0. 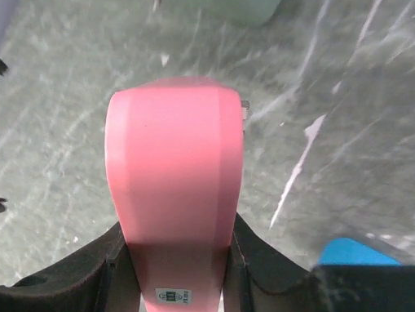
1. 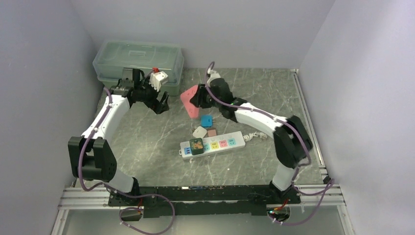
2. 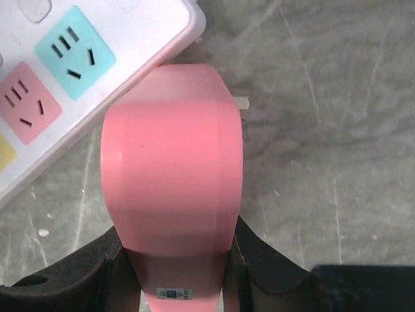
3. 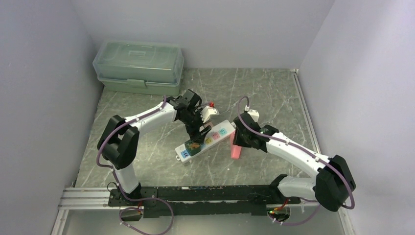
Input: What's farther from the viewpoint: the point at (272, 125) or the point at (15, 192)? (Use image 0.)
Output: point at (15, 192)
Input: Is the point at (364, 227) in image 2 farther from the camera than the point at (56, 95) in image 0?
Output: no
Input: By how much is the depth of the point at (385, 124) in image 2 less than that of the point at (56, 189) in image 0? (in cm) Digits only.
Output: 23.1
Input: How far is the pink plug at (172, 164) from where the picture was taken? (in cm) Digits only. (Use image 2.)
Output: 8.3
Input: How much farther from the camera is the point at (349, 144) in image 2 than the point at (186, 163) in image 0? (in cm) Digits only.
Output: 11.4
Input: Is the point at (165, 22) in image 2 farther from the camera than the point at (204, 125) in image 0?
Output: yes
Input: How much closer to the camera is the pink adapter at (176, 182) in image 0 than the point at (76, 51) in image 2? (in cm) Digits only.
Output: 9.4
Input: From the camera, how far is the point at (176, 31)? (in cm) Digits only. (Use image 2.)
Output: 16.6
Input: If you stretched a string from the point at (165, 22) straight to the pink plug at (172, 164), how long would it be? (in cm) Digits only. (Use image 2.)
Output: 10.5
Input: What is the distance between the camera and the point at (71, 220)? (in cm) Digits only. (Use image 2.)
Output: 24.3
